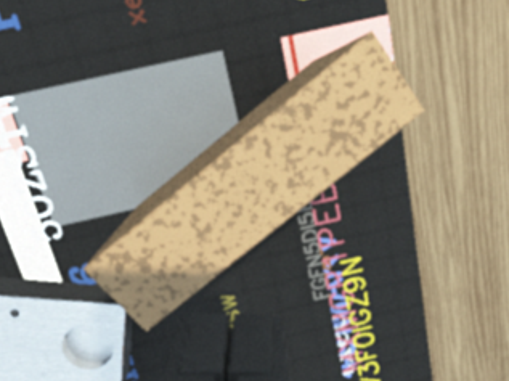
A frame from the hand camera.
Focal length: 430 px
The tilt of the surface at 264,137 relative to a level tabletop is 1°.
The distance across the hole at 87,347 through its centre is 28 millimetres.
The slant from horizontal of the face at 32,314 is 0°.
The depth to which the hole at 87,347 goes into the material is 7 millimetres.
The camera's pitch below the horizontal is 78°.
